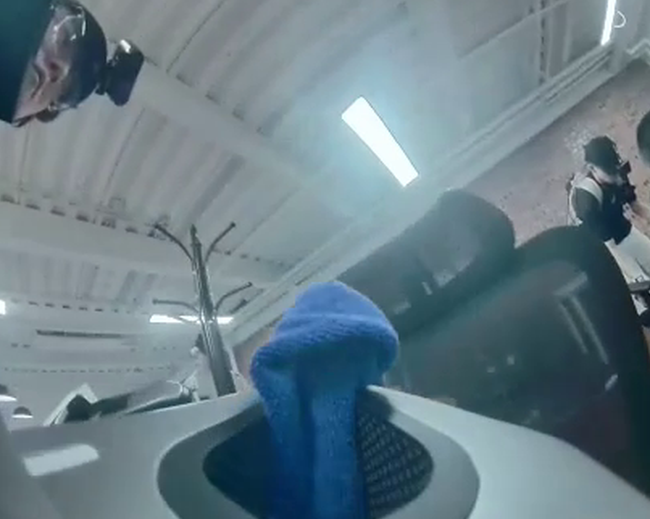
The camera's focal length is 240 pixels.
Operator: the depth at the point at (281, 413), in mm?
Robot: 81 millimetres
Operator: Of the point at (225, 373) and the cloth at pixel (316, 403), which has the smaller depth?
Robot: the cloth at pixel (316, 403)
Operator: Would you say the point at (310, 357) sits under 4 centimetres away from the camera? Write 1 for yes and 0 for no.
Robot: 0
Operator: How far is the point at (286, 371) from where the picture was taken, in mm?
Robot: 86 millimetres
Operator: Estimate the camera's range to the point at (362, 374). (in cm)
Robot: 9.2 centimetres
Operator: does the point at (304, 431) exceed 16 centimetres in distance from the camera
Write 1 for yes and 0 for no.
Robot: 0
